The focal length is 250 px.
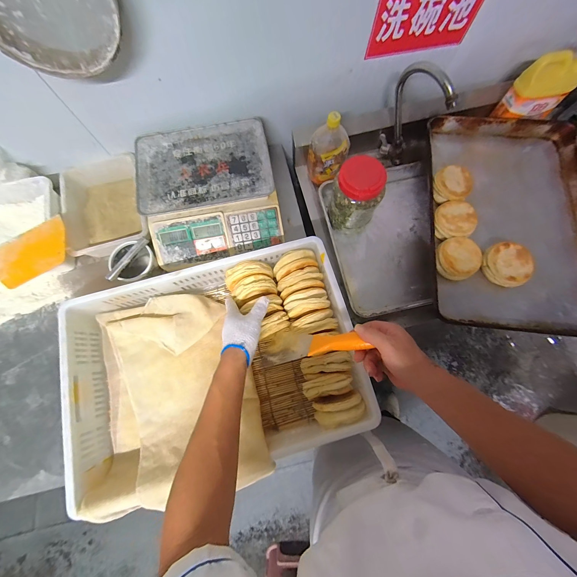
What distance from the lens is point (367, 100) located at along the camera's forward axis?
2.330 ft

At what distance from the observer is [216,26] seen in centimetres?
57.0

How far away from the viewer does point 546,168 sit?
2.383 feet

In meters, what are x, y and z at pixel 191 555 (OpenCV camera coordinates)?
(-0.103, 0.284, 0.264)

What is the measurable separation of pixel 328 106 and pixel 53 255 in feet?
2.721

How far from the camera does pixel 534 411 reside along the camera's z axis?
126.1 cm

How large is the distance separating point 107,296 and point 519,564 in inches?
28.62

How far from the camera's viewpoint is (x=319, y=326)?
0.530 meters

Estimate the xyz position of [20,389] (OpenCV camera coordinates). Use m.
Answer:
(-0.671, 0.252, 0.622)

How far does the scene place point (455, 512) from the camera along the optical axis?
0.269 metres

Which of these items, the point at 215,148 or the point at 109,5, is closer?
the point at 109,5

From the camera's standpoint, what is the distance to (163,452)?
519mm

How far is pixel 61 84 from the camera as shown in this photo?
0.565 m

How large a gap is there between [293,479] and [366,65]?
1721 millimetres

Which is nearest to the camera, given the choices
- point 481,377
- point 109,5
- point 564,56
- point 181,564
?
point 181,564

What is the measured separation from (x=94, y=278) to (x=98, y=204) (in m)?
0.218

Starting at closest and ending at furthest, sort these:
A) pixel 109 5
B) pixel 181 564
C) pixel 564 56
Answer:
1. pixel 181 564
2. pixel 109 5
3. pixel 564 56

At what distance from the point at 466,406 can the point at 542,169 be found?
2.668ft

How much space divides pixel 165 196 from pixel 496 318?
89.3 centimetres

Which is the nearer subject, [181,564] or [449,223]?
[181,564]

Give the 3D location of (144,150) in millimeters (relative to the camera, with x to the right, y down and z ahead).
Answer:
(-389, -372, 670)

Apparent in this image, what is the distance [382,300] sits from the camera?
683 mm
